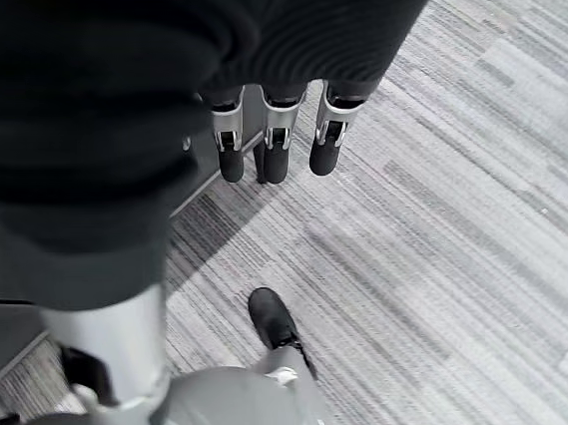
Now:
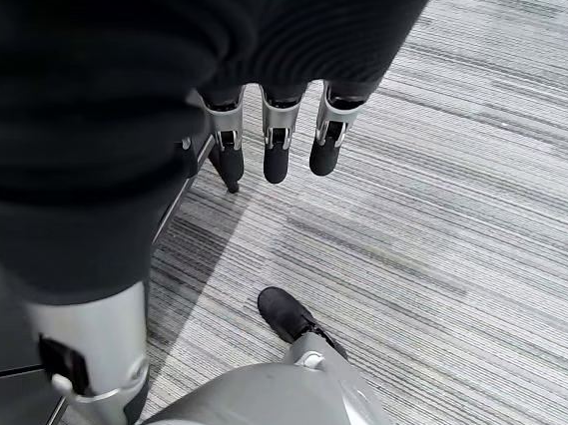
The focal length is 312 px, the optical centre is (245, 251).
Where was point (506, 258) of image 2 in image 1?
[498, 338]
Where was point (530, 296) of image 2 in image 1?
[506, 381]
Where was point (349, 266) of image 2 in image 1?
[348, 294]
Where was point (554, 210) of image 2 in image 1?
[560, 308]
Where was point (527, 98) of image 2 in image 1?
out of view
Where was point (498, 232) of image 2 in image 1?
[500, 312]
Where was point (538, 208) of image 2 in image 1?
[546, 301]
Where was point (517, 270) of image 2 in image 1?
[503, 353]
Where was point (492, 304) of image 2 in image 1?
[469, 376]
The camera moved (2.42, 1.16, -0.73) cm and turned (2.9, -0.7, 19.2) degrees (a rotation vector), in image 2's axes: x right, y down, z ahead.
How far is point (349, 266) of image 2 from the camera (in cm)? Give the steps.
In image 1: (348, 294)
Lens distortion: small
With the camera's turn undone = (348, 294) rotated by (-2.9, 0.7, -19.2) degrees = (364, 273)
Shift in x = 364 − 349 = 15 px
Pixels from centre = 364 − 245 = 119 px
Depth = (focal length × move right − pixels from centre × move ahead) / shift = (312 × 2.42 − 119 × (-0.73)) / 15 = (755.04 − (-86.87)) / 15 = 841.91 / 15 = 56.1 cm
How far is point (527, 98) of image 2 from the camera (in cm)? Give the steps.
In image 1: out of view, so can't triangulate
Depth ≈ 56.9 cm
